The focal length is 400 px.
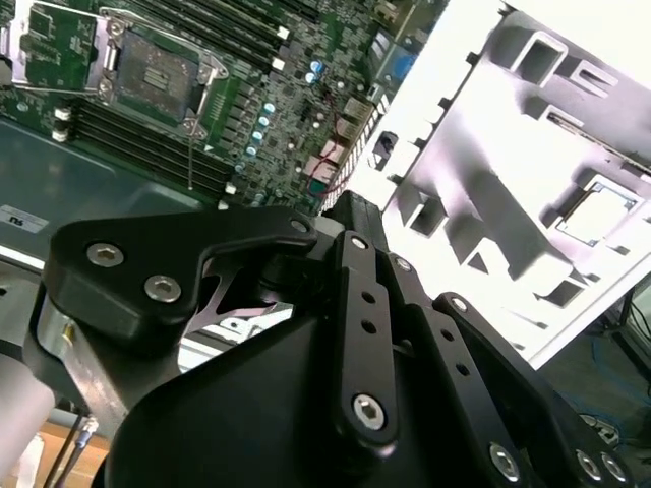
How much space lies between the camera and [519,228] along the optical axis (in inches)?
11.56

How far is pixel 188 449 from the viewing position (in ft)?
0.179

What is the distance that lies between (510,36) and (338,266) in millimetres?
290

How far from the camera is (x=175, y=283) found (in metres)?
0.078

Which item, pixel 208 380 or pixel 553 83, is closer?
pixel 208 380

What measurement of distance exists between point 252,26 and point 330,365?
11.68 inches

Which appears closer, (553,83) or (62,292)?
(62,292)

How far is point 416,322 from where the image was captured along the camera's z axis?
10.0 cm

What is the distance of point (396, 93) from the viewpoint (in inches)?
7.17

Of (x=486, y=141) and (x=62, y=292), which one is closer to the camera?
(x=62, y=292)

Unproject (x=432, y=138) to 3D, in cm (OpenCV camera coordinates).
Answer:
(9.6, -9.0, 35.6)

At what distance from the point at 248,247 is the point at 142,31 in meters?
0.286

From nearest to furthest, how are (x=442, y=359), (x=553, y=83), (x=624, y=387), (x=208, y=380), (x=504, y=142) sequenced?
(x=208, y=380)
(x=442, y=359)
(x=553, y=83)
(x=504, y=142)
(x=624, y=387)

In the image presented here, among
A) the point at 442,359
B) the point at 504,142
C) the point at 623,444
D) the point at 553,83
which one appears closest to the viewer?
the point at 442,359

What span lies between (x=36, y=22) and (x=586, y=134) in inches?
17.82

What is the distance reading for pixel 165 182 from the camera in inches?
14.60

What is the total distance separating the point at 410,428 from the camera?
0.246 ft

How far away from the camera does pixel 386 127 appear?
189 millimetres

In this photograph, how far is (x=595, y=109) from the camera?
337 millimetres

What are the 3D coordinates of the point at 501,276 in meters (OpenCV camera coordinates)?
(0.192, 0.038, 0.433)

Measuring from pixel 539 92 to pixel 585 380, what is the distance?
5.990 feet

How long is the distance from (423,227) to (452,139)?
8.2 centimetres

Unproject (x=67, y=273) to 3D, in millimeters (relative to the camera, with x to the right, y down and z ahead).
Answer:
(-45, 6, 70)
